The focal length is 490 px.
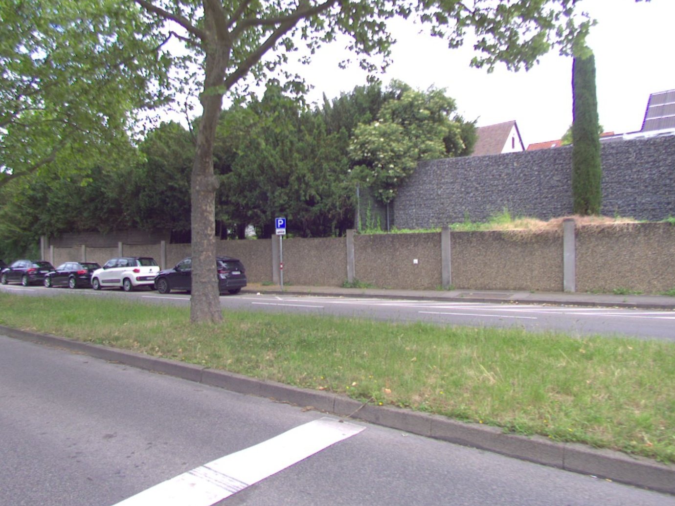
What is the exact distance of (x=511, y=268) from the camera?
1720cm

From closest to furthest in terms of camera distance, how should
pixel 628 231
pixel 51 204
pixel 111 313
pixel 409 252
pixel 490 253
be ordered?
pixel 111 313, pixel 628 231, pixel 490 253, pixel 409 252, pixel 51 204

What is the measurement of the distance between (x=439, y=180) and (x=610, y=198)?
626 cm

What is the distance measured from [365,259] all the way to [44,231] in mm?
25435

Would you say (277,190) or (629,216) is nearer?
(629,216)

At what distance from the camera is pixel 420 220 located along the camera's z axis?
71.5 feet

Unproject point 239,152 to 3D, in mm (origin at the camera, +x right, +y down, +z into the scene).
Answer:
(-2288, -2273, 11174)

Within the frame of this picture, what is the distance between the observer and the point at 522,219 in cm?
1751

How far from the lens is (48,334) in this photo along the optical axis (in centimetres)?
874

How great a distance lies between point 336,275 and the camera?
2070 centimetres

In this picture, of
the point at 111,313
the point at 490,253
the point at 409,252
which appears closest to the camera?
the point at 111,313

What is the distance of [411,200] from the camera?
21955mm

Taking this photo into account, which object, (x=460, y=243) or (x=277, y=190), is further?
(x=277, y=190)

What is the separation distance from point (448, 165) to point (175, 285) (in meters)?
12.7

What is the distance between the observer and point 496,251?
17.4m

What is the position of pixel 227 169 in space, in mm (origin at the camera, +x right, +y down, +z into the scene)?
(-6022, -4420, 26325)

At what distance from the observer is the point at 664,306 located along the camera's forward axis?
13630 millimetres

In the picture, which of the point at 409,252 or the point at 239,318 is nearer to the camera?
the point at 239,318

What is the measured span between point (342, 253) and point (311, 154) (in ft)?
15.2

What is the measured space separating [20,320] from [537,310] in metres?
12.7

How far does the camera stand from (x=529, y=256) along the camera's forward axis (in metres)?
16.9

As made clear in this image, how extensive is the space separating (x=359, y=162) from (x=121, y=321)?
14.8 meters

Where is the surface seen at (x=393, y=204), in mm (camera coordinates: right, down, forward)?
(2668, -2259, 23582)
